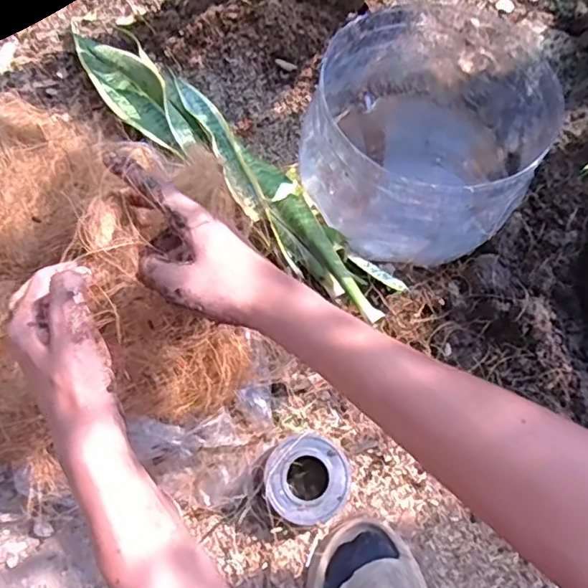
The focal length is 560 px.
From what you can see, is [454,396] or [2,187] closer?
[454,396]

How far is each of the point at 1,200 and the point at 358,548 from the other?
20.66 inches

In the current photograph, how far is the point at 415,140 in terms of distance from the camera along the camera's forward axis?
0.77 metres

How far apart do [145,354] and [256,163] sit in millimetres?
263

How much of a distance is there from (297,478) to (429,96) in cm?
49.5

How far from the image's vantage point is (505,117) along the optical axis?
653 mm

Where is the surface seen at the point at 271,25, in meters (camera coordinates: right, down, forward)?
(-0.028, -0.336, 0.700)

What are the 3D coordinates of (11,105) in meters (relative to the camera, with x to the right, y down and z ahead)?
(-0.325, -0.217, 0.643)

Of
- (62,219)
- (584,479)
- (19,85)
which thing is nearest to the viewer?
(584,479)

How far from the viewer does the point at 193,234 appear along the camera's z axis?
1.273ft

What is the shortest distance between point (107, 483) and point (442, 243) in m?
0.39

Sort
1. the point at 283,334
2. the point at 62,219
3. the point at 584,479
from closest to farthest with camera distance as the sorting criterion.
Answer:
the point at 584,479 → the point at 283,334 → the point at 62,219

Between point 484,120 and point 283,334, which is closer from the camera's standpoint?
point 283,334

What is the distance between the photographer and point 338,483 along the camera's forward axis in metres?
0.54

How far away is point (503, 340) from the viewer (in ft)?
1.88

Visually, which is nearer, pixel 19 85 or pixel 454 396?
pixel 454 396

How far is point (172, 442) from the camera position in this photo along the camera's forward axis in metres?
0.54

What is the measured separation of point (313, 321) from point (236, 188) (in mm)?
311

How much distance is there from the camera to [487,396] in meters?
0.31

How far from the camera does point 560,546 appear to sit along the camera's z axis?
0.28 metres

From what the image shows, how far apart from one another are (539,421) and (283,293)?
0.557 ft

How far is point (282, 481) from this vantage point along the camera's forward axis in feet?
1.76

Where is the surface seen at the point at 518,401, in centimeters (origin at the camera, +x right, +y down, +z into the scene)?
(12.3, 5.9, 30.6)
